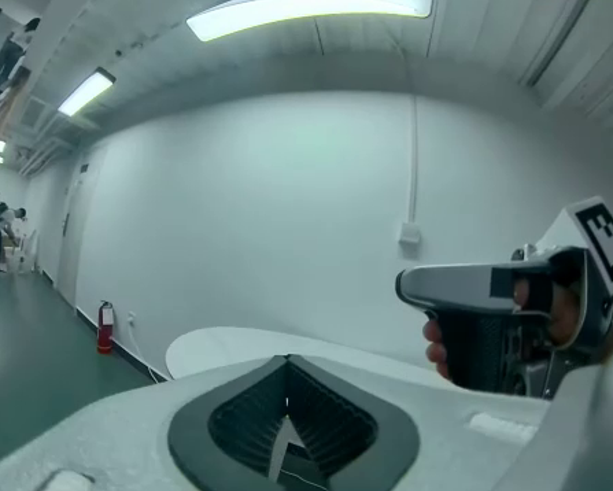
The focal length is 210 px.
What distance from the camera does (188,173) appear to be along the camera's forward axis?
1.353m

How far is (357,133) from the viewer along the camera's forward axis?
109.6 cm

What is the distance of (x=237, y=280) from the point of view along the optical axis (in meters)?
1.144

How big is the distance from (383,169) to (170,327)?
169.4cm

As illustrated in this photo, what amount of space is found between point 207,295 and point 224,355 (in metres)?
0.633

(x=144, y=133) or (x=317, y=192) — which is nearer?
(x=317, y=192)

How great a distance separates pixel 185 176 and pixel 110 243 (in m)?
1.110

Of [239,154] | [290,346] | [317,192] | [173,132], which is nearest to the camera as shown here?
[290,346]

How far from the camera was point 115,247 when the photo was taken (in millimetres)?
1476

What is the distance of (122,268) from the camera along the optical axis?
1.418 m

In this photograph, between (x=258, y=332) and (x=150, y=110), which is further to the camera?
(x=150, y=110)

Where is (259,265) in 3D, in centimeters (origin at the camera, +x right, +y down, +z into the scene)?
(-25.9, 11.0, 112.2)

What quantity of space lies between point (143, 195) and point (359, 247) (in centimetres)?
177.6

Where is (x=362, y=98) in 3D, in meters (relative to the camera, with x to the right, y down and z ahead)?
(0.356, -0.913, 1.119)

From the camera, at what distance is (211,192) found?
50.12 inches

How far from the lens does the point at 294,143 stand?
1.180 metres

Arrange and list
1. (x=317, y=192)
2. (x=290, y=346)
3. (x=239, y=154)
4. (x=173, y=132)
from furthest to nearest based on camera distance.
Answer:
1. (x=173, y=132)
2. (x=239, y=154)
3. (x=317, y=192)
4. (x=290, y=346)

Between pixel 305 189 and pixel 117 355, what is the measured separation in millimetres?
2187

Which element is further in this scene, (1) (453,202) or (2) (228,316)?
(2) (228,316)

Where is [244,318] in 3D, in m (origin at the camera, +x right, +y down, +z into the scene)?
(-0.351, 0.421, 1.105)

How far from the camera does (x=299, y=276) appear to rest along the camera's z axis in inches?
41.89

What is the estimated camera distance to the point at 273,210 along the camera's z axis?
1148 mm

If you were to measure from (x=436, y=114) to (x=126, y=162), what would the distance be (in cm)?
265.2
